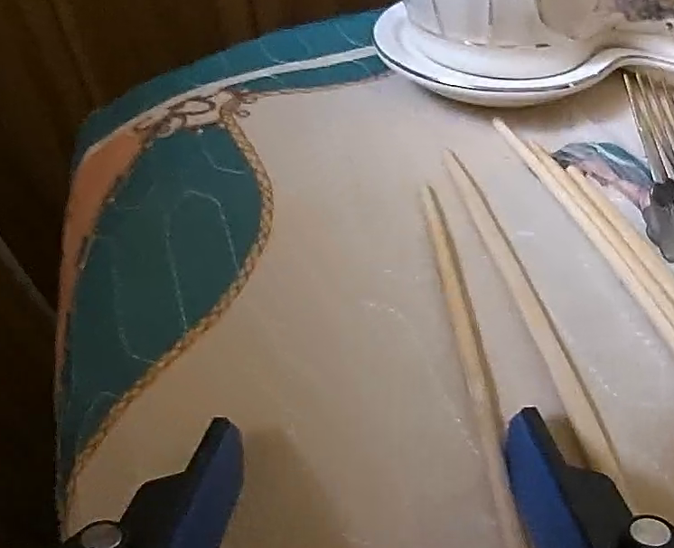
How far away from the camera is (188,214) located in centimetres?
18.6

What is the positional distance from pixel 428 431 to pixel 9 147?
432mm

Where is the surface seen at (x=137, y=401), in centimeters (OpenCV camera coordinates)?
(-5.4, 3.4, 14.1)

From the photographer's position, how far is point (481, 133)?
7.87 inches

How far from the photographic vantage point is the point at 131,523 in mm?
79

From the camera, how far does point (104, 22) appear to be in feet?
1.195

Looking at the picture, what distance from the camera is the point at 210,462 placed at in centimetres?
9.8

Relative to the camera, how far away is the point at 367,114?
0.213 metres

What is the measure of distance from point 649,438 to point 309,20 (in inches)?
15.99

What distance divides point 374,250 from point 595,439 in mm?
84

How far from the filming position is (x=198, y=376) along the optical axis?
0.474 feet

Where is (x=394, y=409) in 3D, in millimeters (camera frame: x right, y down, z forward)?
(14, 33, 133)

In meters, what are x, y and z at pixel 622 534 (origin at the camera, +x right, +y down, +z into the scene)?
(0.043, 0.040, 0.070)

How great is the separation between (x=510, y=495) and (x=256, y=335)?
0.079 metres

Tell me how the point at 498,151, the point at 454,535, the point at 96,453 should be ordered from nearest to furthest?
the point at 454,535 → the point at 96,453 → the point at 498,151

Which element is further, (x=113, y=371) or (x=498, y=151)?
(x=498, y=151)

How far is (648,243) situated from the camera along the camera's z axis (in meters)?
0.158

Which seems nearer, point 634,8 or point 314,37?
point 634,8

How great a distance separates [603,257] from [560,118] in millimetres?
74

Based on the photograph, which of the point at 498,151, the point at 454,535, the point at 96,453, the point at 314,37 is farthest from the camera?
the point at 314,37

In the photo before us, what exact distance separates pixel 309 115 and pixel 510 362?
0.129 meters

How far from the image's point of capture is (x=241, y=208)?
0.185 meters

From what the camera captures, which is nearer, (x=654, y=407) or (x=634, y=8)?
(x=654, y=407)
